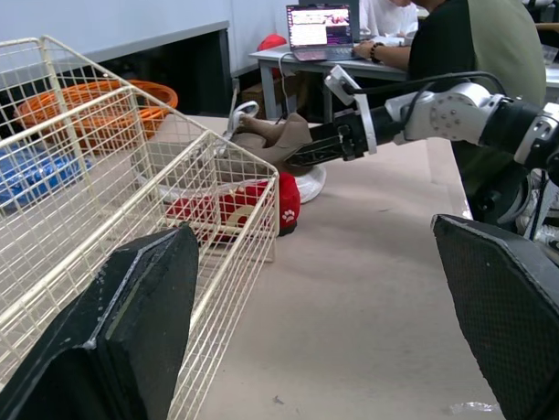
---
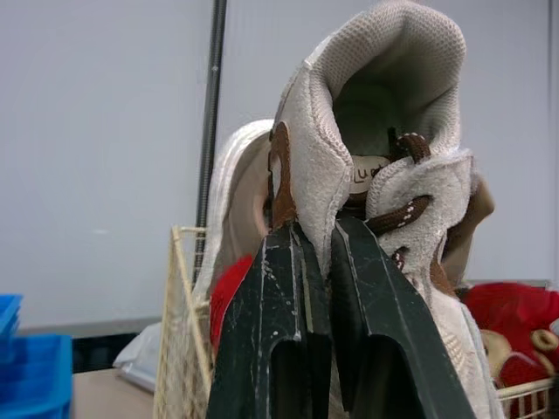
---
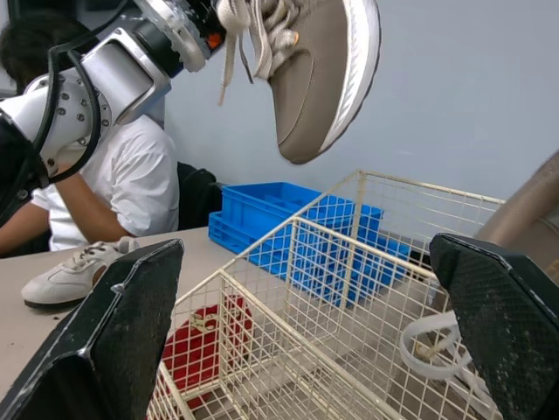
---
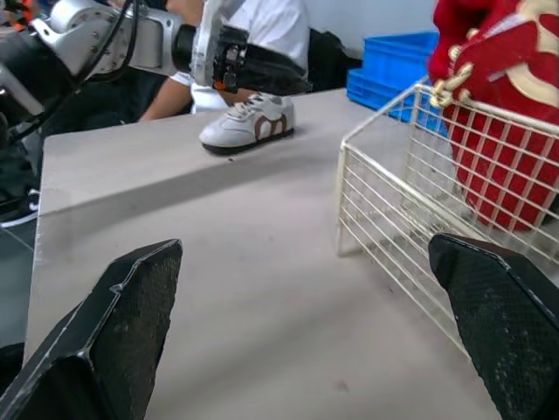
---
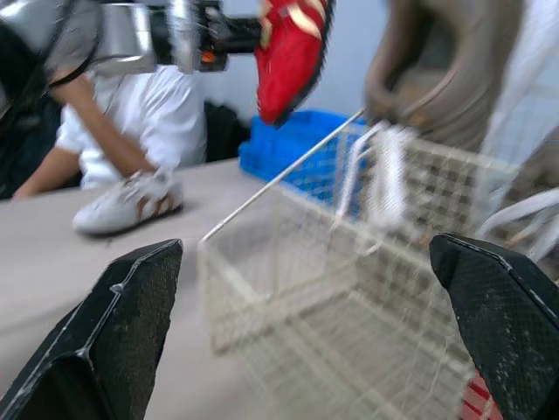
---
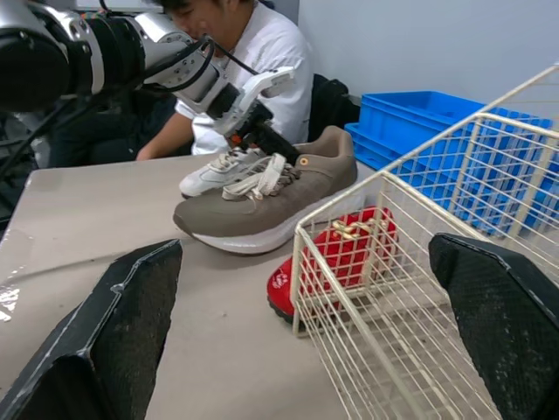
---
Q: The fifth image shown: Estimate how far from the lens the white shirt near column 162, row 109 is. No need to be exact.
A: 81 cm.
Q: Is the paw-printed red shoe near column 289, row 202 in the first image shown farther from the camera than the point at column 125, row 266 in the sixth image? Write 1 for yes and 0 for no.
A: 1
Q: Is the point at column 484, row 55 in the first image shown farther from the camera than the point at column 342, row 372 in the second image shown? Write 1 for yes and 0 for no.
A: 1
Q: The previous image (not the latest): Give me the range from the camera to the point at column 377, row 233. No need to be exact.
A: 20 cm.
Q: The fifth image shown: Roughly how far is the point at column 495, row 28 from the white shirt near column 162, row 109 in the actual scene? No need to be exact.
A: 75 cm.
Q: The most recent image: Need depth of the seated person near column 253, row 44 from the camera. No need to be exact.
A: 83 cm.
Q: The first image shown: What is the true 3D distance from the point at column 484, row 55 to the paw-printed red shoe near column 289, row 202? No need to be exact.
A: 69 cm.
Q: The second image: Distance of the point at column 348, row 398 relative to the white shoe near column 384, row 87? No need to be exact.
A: 8 cm.
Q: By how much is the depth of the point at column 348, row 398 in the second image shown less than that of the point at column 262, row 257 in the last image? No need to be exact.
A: 32 cm.
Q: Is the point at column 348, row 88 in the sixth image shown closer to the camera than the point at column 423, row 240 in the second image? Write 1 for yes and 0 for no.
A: 0
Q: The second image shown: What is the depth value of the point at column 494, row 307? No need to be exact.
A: 25 cm.
